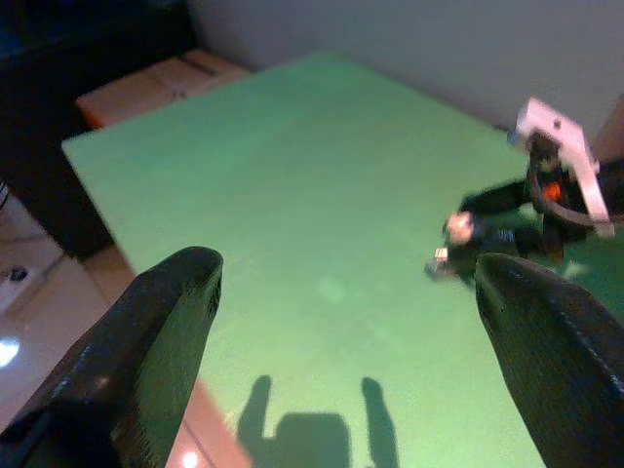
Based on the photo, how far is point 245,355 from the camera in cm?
30.9

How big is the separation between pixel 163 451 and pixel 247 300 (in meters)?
0.272

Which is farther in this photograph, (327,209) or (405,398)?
(327,209)

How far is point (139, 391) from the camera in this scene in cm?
6.0

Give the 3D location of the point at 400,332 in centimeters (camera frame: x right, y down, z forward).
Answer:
(7.0, 7.8, 31.8)

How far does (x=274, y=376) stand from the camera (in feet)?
0.977

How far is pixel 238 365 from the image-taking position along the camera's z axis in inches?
11.99

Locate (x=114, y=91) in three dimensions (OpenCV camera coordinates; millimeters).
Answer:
(-421, -307, 836)

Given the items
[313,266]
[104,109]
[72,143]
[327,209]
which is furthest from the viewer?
[104,109]

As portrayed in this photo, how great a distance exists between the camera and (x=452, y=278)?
35.1cm

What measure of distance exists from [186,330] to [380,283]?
0.943ft

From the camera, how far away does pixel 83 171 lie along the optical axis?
47.3 cm

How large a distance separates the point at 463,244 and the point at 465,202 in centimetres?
5.2

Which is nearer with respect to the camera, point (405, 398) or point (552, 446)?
point (552, 446)

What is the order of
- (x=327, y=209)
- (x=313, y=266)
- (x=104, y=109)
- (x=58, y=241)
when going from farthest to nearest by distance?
1. (x=58, y=241)
2. (x=104, y=109)
3. (x=327, y=209)
4. (x=313, y=266)

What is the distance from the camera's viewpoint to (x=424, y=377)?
294 mm

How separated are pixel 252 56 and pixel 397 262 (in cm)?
65.4

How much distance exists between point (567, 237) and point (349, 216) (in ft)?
0.634

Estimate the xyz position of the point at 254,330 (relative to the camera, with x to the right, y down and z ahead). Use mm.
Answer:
(-48, 77, 324)

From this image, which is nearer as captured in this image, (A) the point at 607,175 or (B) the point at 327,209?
(A) the point at 607,175

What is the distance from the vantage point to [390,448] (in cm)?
26.3

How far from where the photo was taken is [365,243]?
1.255 ft

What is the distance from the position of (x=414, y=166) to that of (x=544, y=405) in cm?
40.6
